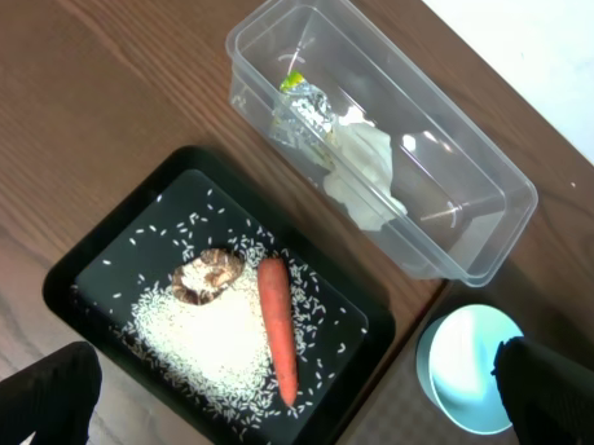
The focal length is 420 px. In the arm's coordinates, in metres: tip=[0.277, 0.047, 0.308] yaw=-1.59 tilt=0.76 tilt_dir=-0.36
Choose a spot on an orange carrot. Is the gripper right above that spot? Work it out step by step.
Orange carrot: pixel (275, 290)
Where the gripper would land: (195, 329)
Offset right in the picture ≈ 0.068 m
Offset up in the picture ≈ 0.036 m
Picture right, in the arm's axes = (cos(yaw), sin(yaw)) = (cos(-1.59), sin(-1.59)) = (-0.019, -1.000)
Picture up, in the arm's axes = (-sin(yaw), cos(yaw)) = (1.000, -0.019)
Move = offset right · picture right + offset up · picture up = 0.068 · (-0.019, -1.000) + 0.036 · (1.000, -0.019) = (0.035, -0.069) m
Target = tip + move = (0.277, 0.047) + (0.035, -0.069) = (0.312, -0.022) m
Distance to move = √(0.035² + (-0.069)²) = 0.077 m
Lined up (within 0.02 m)? 0.077 ≥ 0.02, so no
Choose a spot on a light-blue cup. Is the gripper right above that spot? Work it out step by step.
Light-blue cup: pixel (461, 340)
Where the gripper would land: (195, 329)
Offset right in the picture ≈ 0.279 m
Offset up in the picture ≈ -0.012 m
Picture right, in the arm's axes = (cos(yaw), sin(yaw)) = (cos(-1.59), sin(-1.59)) = (-0.019, -1.000)
Picture up, in the arm's axes = (-sin(yaw), cos(yaw)) = (1.000, -0.019)
Move = offset right · picture right + offset up · picture up = 0.279 · (-0.019, -1.000) + (-0.012) · (1.000, -0.019) = (-0.017, -0.279) m
Target = tip + move = (0.277, 0.047) + (-0.017, -0.279) = (0.260, -0.232) m
Distance to move = √((-0.017)² + (-0.279)²) = 0.280 m
Lined up (within 0.02 m)? 0.280 ≥ 0.02, so no
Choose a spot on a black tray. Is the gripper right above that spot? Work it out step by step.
Black tray: pixel (194, 181)
Where the gripper would land: (195, 329)
Offset right in the picture ≈ -0.009 m
Offset up in the picture ≈ 0.142 m
Picture right, in the arm's axes = (cos(yaw), sin(yaw)) = (cos(-1.59), sin(-1.59)) = (-0.019, -1.000)
Picture up, in the arm's axes = (-sin(yaw), cos(yaw)) = (1.000, -0.019)
Move = offset right · picture right + offset up · picture up = -0.009 · (-0.019, -1.000) + 0.142 · (1.000, -0.019) = (0.142, 0.006) m
Target = tip + move = (0.277, 0.047) + (0.142, 0.006) = (0.419, 0.053) m
Distance to move = √(0.142² + 0.006²) = 0.142 m
Lined up (within 0.02 m)? 0.142 ≥ 0.02, so no
